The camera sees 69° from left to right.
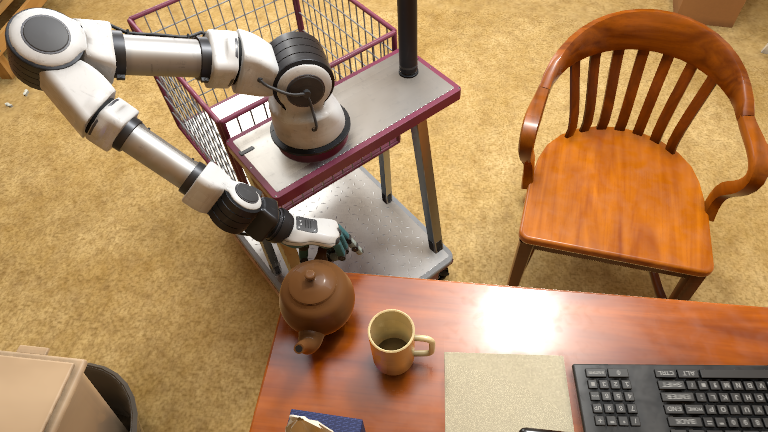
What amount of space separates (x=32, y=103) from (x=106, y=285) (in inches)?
48.02

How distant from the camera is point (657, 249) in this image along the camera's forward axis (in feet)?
4.925

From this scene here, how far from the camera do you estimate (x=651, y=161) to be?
1684 mm

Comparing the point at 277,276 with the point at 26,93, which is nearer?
the point at 277,276

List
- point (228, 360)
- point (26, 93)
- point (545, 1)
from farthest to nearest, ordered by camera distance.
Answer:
point (545, 1) → point (26, 93) → point (228, 360)

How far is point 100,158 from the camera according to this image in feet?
8.007

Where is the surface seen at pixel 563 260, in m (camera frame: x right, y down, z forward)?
(0.648, 0.161, 2.017)

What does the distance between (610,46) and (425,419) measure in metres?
1.207

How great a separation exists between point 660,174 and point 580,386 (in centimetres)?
93.5

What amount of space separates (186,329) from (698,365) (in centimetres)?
155.9

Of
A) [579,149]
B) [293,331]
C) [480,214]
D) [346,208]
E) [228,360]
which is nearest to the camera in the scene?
[293,331]

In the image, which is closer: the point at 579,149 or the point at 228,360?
the point at 579,149

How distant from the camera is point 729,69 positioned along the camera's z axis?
1487mm

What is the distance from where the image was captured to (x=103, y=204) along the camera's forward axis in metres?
2.282

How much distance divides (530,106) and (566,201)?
0.993 feet

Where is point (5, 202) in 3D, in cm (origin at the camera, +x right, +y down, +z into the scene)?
(-156.8, -5.6, 231.5)

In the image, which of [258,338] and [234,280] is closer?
[258,338]

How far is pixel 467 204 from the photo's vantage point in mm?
2190

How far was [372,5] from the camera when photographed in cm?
303.5

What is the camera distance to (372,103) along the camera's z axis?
1.298 m

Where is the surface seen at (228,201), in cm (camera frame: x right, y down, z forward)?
(-25.8, -2.4, 92.6)

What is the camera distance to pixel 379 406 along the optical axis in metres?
0.978

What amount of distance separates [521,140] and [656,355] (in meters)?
0.670
